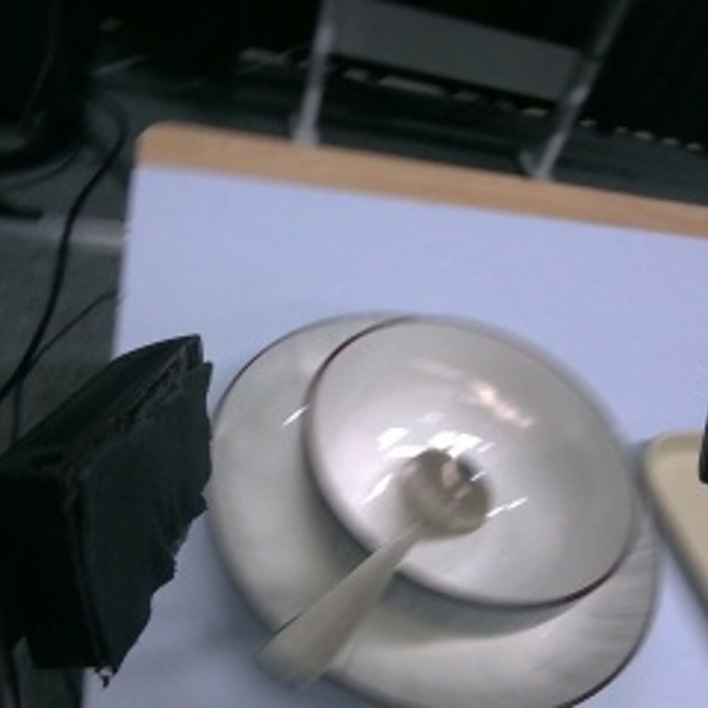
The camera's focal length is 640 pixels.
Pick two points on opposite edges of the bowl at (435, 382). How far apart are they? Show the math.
True size ≈ 11.3 cm
Edge pixels: (333, 356), (612, 570)
Size in the image = √((612 − 333)² + (570 − 356)²) = 352 px
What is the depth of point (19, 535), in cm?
6.2
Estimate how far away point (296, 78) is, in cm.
192.5
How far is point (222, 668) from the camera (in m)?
0.204
